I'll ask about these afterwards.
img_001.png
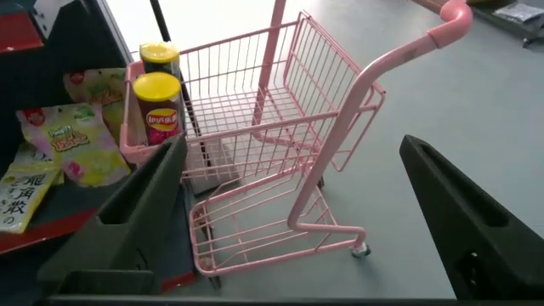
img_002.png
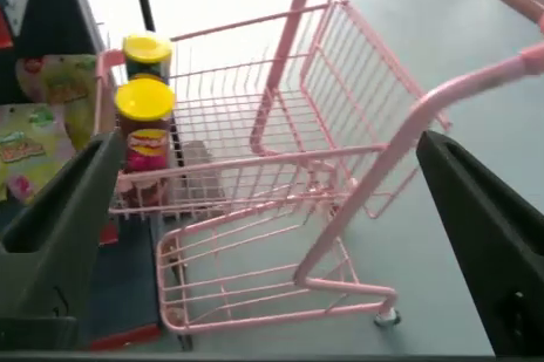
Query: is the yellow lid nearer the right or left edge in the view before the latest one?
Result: Left
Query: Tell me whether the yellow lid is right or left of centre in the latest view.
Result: Left
